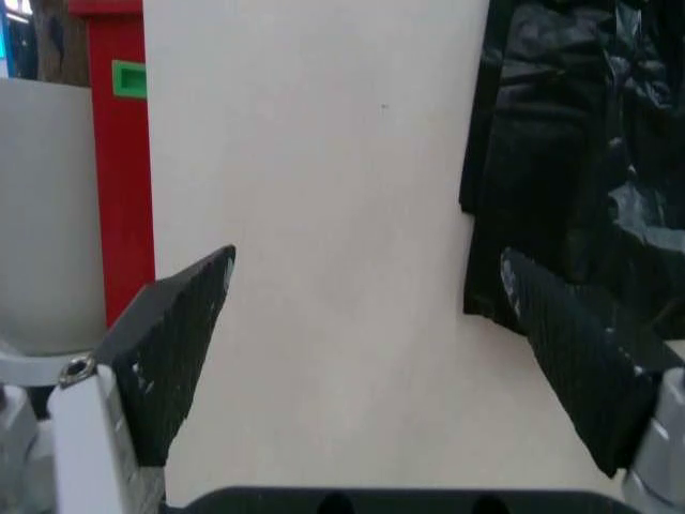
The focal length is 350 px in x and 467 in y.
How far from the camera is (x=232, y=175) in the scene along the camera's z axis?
424mm

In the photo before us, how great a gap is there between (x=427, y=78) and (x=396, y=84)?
0.116ft

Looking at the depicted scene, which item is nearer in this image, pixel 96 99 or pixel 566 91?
pixel 566 91

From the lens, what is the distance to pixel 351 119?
1.336 ft

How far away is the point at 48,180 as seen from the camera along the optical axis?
628 mm

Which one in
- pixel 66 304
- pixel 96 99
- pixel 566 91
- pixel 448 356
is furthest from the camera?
pixel 66 304

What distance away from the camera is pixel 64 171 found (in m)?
0.63

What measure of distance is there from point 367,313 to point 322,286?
0.06 m

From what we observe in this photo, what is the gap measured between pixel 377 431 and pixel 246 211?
287 mm

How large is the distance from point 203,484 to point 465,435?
38.6cm

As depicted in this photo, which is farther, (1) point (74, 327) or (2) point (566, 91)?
(1) point (74, 327)

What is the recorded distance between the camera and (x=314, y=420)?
486 mm

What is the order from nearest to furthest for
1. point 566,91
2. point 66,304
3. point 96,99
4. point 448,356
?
1. point 566,91
2. point 448,356
3. point 96,99
4. point 66,304

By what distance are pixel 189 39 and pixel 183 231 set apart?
17.2cm

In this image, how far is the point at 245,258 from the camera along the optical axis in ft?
1.46

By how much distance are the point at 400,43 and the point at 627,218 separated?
28.3 cm

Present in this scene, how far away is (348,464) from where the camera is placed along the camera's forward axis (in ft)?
1.63

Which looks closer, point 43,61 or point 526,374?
point 526,374

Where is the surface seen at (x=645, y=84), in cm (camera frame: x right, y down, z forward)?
(31.0, -13.4, 34.9)

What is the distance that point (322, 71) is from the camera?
0.40 meters

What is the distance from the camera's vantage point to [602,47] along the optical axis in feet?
1.13

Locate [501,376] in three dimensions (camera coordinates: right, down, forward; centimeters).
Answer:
(21.6, 11.8, 46.4)

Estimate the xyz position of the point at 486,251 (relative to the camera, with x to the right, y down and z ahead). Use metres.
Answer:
(0.172, -0.008, 0.408)
